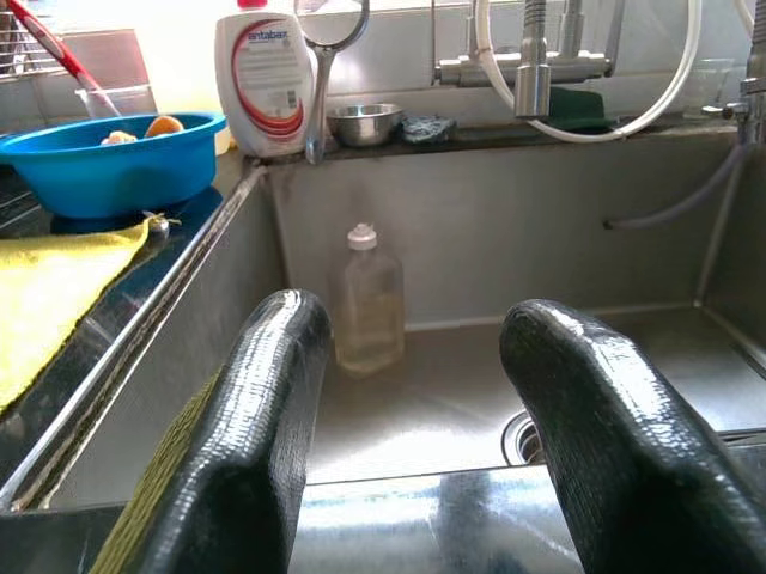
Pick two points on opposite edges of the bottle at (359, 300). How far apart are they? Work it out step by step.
Physical size ~ 7.9 cm
Opposite edges: (333, 301), (402, 299)
Size in pixels = sqrt((402 - 333)**2 + (301 - 299)**2) = 69 px
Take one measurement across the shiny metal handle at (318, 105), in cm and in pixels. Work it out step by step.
Physical size ~ 11.9 cm
Opposite edges: (314, 164), (324, 47)
Size in pixels = sqrt((324 - 314)**2 + (164 - 47)**2) = 117 px
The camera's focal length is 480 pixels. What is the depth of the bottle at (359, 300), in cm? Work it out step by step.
Distance = focal length * physical size / size in pixels = 480 * 7.9 / 69 = 55.0 cm
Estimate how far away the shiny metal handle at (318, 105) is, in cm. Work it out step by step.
Distance = focal length * physical size / size in pixels = 480 * 11.9 / 117 = 48.8 cm
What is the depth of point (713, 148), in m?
0.522
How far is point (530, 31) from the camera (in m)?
0.318
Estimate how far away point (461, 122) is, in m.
0.538
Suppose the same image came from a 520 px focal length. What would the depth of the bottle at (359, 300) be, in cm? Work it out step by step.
Distance = focal length * physical size / size in pixels = 520 * 7.9 / 69 = 59.5 cm
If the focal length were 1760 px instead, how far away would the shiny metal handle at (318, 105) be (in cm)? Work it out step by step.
Distance = focal length * physical size / size in pixels = 1760 * 11.9 / 117 = 179.0 cm
